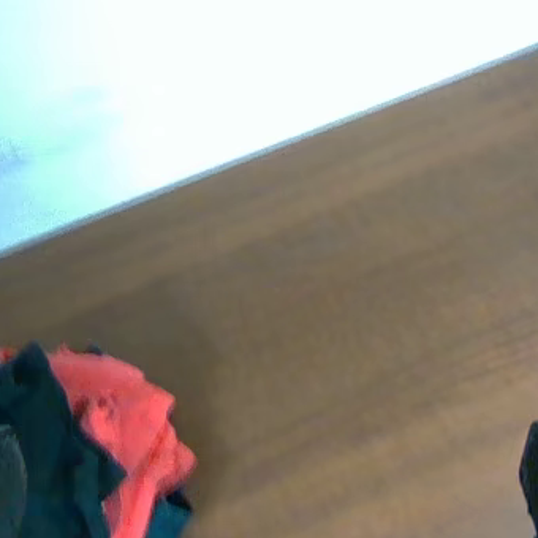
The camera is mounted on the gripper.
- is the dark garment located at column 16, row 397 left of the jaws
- Yes.
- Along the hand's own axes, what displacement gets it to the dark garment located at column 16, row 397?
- 7.9 in left, then 7.4 in down, then 9.3 in forward.
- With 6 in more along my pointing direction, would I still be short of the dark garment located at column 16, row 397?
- Yes.
